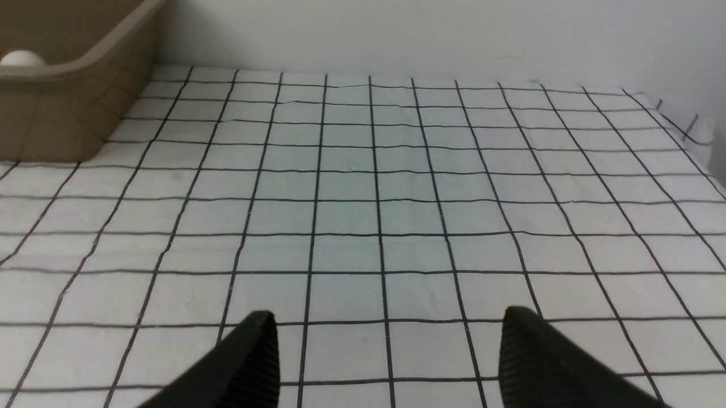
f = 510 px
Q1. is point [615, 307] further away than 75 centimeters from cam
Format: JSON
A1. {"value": false}

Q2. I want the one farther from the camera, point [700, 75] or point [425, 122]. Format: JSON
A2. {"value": "point [700, 75]"}

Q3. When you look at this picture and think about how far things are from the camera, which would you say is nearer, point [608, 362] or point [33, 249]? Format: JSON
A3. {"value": "point [608, 362]"}

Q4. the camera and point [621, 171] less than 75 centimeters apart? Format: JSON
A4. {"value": true}

